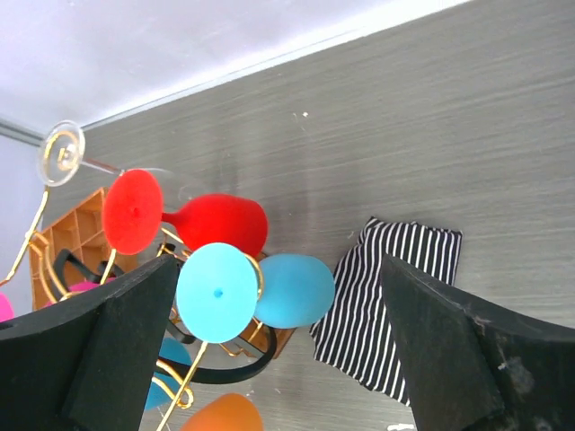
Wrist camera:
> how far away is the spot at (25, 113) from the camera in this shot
80.6 centimetres
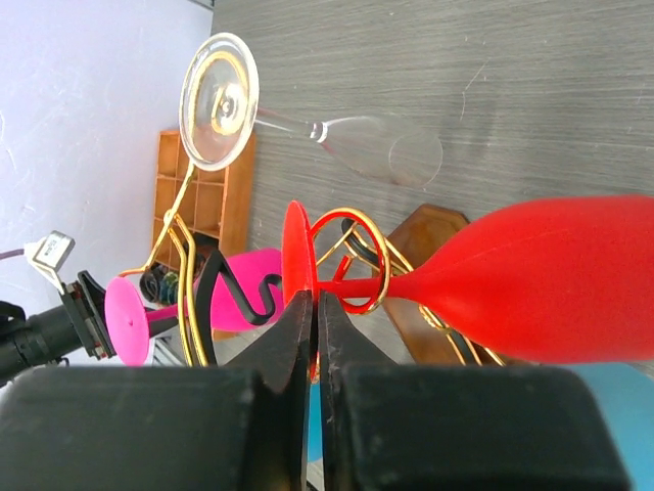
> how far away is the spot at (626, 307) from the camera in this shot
15.2 centimetres
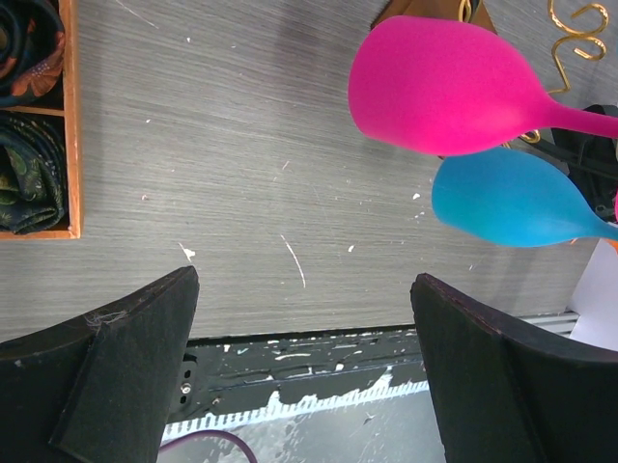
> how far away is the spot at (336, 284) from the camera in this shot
46.9 centimetres
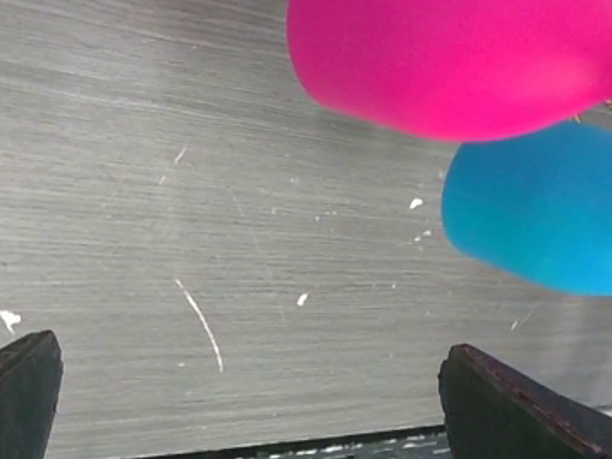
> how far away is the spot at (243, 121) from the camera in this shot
38.9 centimetres
